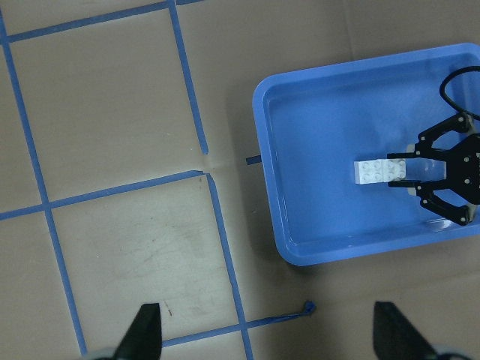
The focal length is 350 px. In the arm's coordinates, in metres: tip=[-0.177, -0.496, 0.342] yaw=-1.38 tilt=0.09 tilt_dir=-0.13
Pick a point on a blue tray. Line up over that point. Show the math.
Blue tray: at (325, 118)
Spot straight below the gripper: (245, 214)
Error right in the picture ≈ 0.118 m
Error up in the picture ≈ 0.138 m
Picture right, in the arm's axes = (cos(yaw), sin(yaw)) = (cos(-1.38), sin(-1.38)) = (0.190, -0.982)
Picture up, in the arm's axes = (-sin(yaw), cos(yaw)) = (0.982, 0.190)
Move = error right * picture right + error up * picture up = 0.118 * (0.190, -0.982) + 0.138 * (0.982, 0.190) = (0.158, -0.090) m
Target = tip + move = (-0.177, -0.496) + (0.158, -0.090) = (-0.019, -0.586) m
Distance to move = sqrt(0.158^2 + (-0.090)^2) = 0.182 m
Lined up before moving (within 0.02 m)? 0.182 >= 0.02, so no
